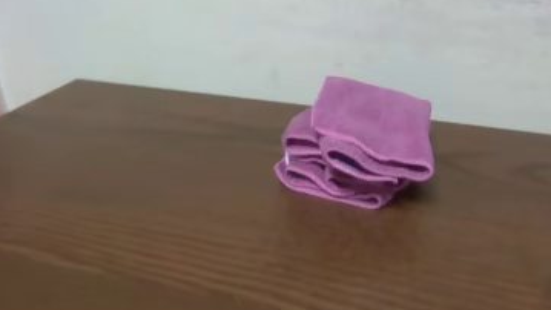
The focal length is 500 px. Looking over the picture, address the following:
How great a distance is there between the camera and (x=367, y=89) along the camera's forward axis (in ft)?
1.64

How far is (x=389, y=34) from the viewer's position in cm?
61.2

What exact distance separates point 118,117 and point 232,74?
16.4 centimetres

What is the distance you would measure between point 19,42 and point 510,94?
0.73 m

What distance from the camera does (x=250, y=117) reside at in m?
0.64

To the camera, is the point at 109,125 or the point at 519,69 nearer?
the point at 519,69

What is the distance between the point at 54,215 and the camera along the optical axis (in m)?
0.46

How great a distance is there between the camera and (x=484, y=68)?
58.4cm

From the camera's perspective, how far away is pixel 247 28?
2.230 ft

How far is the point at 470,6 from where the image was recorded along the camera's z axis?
1.847 ft

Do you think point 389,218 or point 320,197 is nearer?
point 389,218

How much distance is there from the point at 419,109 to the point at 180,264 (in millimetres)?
265

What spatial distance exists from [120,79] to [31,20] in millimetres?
157

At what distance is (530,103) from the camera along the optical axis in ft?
1.90

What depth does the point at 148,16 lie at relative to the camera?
727 mm

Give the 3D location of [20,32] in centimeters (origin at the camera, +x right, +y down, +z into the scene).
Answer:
(-38.5, -18.4, 82.3)

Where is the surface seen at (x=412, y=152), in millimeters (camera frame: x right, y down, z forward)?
(115, -2, 411)

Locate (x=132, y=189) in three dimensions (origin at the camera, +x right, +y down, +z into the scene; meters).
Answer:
(-0.134, 0.034, 0.492)

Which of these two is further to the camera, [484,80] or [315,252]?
[484,80]

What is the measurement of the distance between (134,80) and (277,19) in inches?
10.03

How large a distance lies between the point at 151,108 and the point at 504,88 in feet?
1.47

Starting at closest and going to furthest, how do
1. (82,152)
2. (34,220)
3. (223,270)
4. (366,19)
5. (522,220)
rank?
(223,270), (522,220), (34,220), (82,152), (366,19)

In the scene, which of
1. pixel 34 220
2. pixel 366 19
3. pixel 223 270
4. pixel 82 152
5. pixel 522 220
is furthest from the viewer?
pixel 366 19
